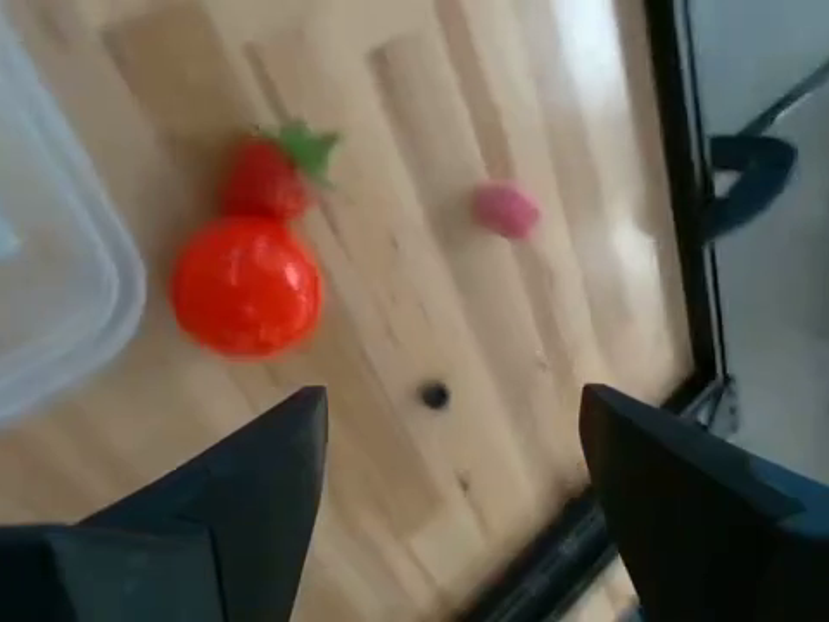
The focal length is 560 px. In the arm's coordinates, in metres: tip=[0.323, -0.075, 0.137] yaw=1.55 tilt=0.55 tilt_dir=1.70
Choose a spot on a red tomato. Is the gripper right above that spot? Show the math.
Red tomato: at (246, 285)
Where the gripper would land: (279, 291)
Error right in the image ≈ -0.011 m
Error up in the image ≈ 0.003 m
Image right, in the arm's axes = (cos(yaw), sin(yaw)) = (cos(1.55), sin(1.55)) = (0.021, 1.000)
Image up, in the arm's axes = (-sin(yaw), cos(yaw)) = (-1.000, 0.021)
Move = error right × image right + error up × image up = -0.011 × (0.021, 1.000) + 0.003 × (-1.000, 0.021) = (-0.003, -0.011) m
New position = tip + move = (0.323, -0.075) + (-0.003, -0.011) = (0.320, -0.086) m
Length of the move = √((-0.003)² + (-0.011)²) = 0.011 m
Lined up (within 0.02 m)? 0.011 < 0.02, so yes
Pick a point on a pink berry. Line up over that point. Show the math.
Pink berry: at (505, 213)
Where the gripper would land: (279, 291)
Error right in the image ≈ 0.127 m
Error up in the image ≈ 0.019 m
Image right, in the arm's axes = (cos(yaw), sin(yaw)) = (cos(1.55), sin(1.55)) = (0.021, 1.000)
Image up, in the arm's axes = (-sin(yaw), cos(yaw)) = (-1.000, 0.021)
Move = error right × image right + error up × image up = 0.127 × (0.021, 1.000) + 0.019 × (-1.000, 0.021) = (-0.016, 0.127) m
New position = tip + move = (0.323, -0.075) + (-0.016, 0.127) = (0.307, 0.052) m
Length of the move = √((-0.016)² + 0.127²) = 0.128 m
Lined up already (within 0.02 m)? 0.128 ≥ 0.02, so no
